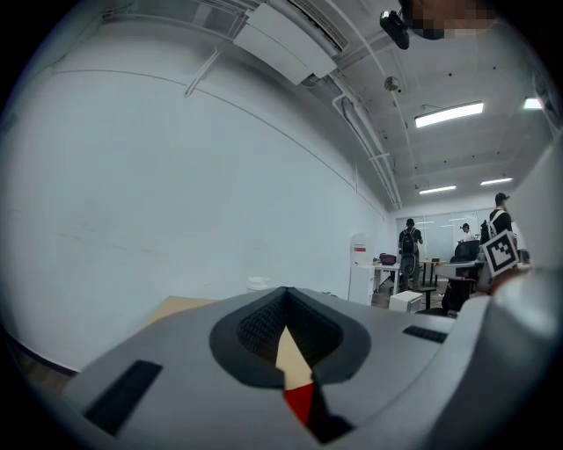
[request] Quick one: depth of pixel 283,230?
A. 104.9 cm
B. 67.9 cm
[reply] A.
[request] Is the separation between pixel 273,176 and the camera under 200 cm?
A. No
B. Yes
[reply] B.
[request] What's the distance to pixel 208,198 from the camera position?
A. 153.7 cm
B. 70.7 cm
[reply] B.
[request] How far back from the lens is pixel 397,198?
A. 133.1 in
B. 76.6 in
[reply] A.
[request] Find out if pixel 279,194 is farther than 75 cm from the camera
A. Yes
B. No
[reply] A.
